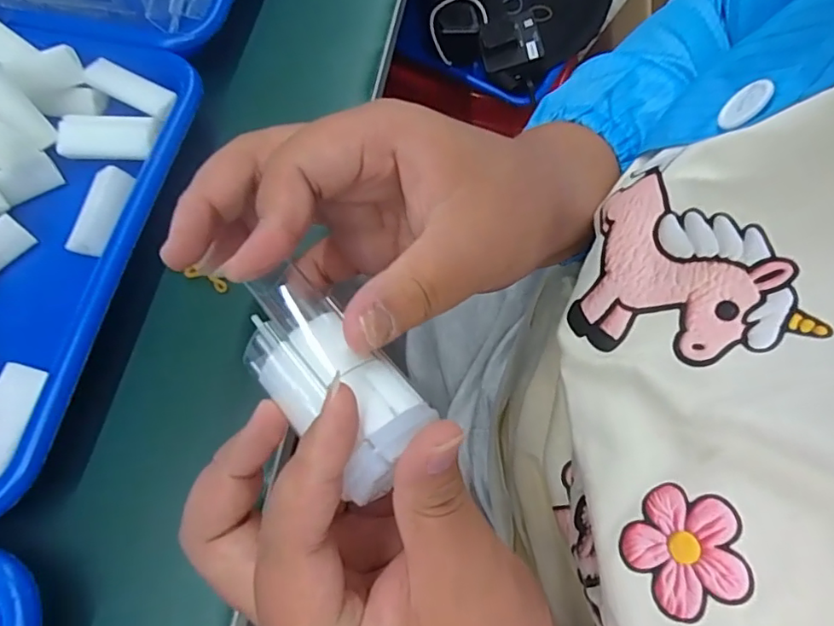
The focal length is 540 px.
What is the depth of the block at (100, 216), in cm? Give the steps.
Edges: (120, 168), (82, 254)
Actual size ≈ 4.6 cm
Apparent size = √((120 − 82)² + (254 − 168)²) = 94 px
Distance from the camera = focal length × actual size ÷ apparent size = 540 × 4.6 ÷ 94 = 26.4 cm
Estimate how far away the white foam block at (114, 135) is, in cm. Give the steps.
Edges: (57, 136), (157, 138)
Actual size ≈ 5.2 cm
Apparent size = √((157 − 57)² + (138 − 136)²) = 100 px
Distance from the camera = focal length × actual size ÷ apparent size = 540 × 5.2 ÷ 100 = 28.1 cm
